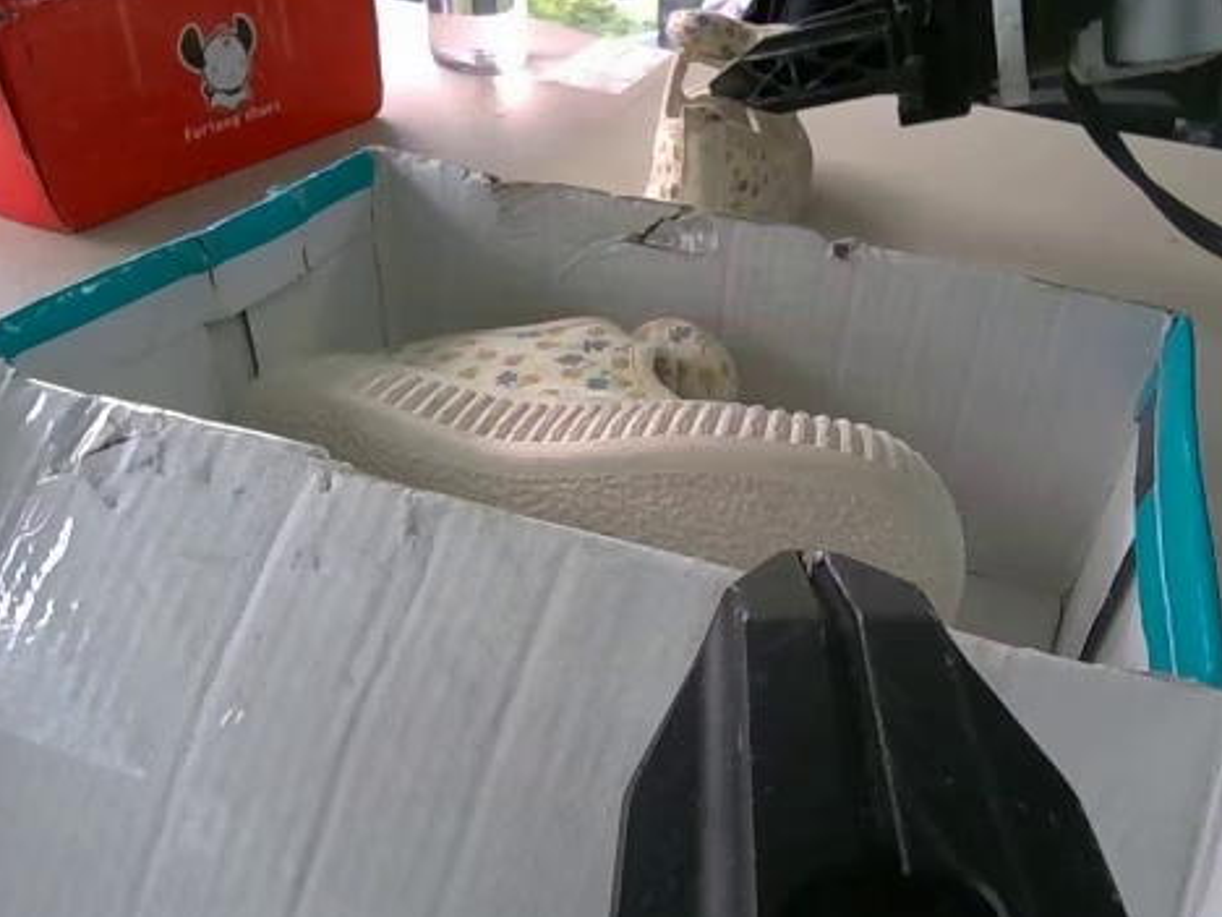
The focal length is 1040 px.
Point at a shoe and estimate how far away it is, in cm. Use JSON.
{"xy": [601, 429], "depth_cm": 20.6}
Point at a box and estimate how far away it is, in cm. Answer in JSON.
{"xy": [66, 105], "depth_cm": 39.5}
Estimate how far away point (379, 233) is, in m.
0.271
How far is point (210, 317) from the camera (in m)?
0.229
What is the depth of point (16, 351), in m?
0.182
